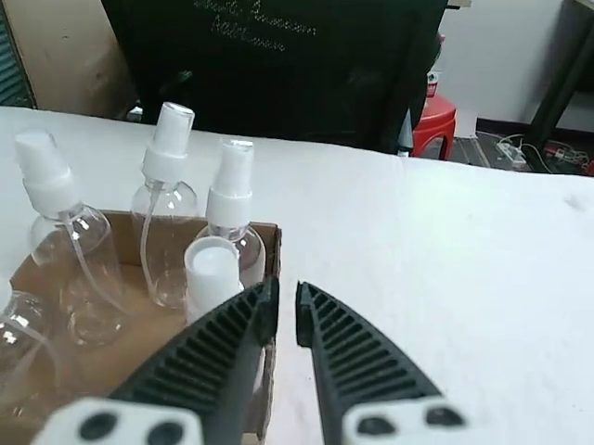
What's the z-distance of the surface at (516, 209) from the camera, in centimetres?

45.0 centimetres.

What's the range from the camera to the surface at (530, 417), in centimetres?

27.2 centimetres.

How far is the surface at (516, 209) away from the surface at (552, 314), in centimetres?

14.4 centimetres.

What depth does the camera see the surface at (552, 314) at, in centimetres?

34.1 centimetres.

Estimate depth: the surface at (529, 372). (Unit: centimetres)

29.7 centimetres.

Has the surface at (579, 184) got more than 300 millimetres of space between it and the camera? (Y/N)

Y.

